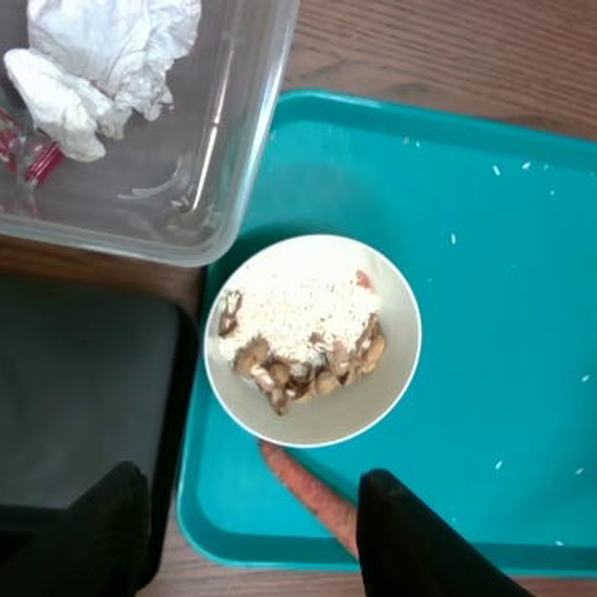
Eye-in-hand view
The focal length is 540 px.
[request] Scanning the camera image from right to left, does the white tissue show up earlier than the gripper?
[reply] no
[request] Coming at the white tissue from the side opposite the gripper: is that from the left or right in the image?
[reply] left
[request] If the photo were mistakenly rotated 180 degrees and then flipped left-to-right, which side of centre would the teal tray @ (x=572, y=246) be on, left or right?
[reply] right
